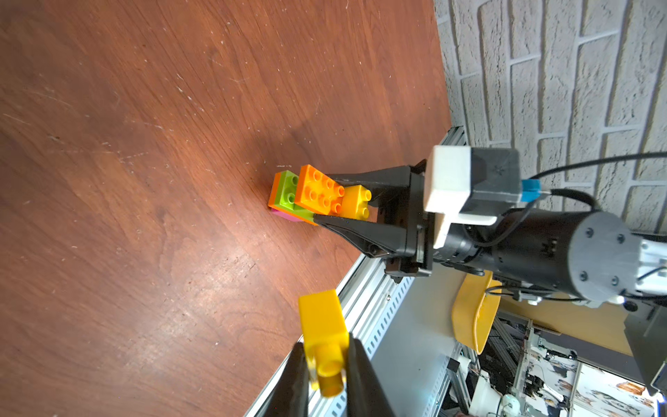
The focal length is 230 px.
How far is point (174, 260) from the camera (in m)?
0.196
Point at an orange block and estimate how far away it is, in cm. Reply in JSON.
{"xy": [320, 193], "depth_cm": 20.4}
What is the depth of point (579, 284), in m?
0.160
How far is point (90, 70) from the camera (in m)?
0.153
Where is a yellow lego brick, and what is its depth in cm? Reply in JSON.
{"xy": [320, 311], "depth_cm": 7.9}
